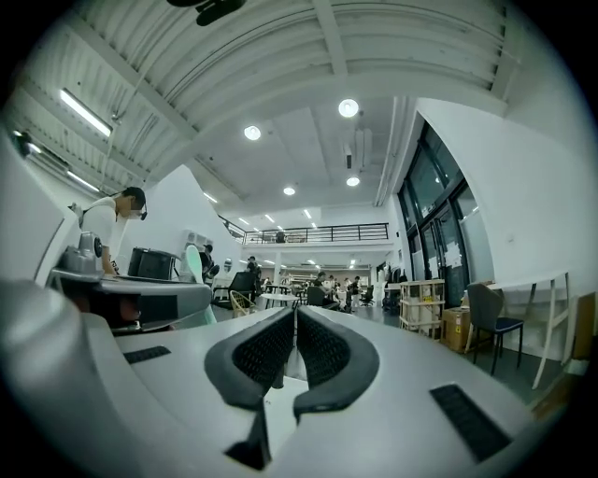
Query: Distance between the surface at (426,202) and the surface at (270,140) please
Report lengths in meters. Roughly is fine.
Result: About 5.3 m.
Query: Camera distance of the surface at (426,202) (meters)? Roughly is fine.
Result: Roughly 3.1 m.
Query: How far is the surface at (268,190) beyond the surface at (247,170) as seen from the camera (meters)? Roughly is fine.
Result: The surface at (268,190) sits 1.2 m further back.
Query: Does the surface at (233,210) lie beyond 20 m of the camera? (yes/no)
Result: no
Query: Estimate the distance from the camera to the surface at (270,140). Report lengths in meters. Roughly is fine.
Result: Depth: 4.4 m.
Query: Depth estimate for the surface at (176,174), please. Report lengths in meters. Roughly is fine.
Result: About 2.7 m.
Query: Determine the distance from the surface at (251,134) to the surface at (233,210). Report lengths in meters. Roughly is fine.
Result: They're about 5.2 m apart.
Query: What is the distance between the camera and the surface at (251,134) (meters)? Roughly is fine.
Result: Looks like 3.5 m.
